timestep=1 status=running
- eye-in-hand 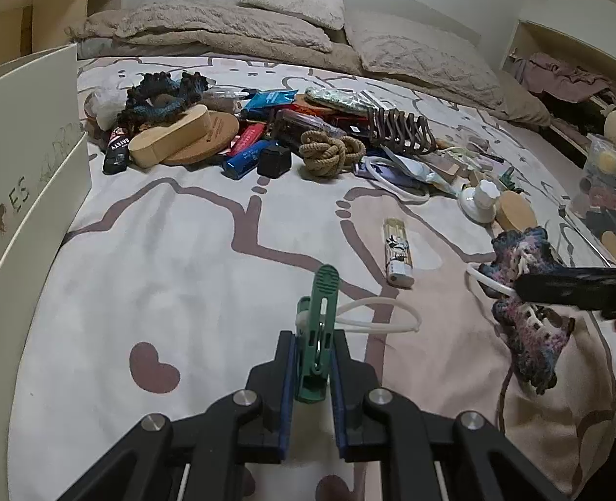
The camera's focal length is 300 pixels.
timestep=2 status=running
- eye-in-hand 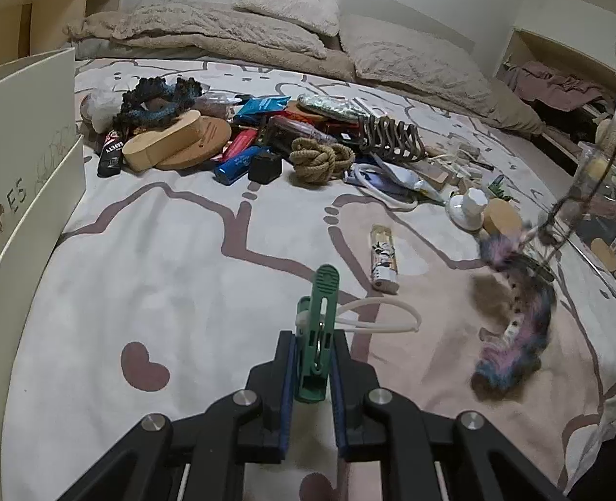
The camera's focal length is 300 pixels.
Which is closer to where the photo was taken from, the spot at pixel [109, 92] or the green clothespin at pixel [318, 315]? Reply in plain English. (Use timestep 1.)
Depth-wise, of the spot at pixel [109, 92] and the green clothespin at pixel [318, 315], the nearer is the green clothespin at pixel [318, 315].

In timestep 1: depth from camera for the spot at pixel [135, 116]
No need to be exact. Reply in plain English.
Seen from the camera, the spot at pixel [135, 116] lies at a depth of 0.25 m.

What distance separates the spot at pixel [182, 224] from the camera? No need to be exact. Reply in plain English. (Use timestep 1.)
The depth of the spot at pixel [182, 224] is 0.20 m.

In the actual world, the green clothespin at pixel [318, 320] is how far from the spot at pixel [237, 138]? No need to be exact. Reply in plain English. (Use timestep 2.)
The distance of the green clothespin at pixel [318, 320] from the spot at pixel [237, 138] is about 0.28 m.

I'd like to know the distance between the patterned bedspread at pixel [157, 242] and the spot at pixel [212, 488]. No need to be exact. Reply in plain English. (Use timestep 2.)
Measured point to point, the patterned bedspread at pixel [157, 242] and the spot at pixel [212, 488] are 0.17 m apart.

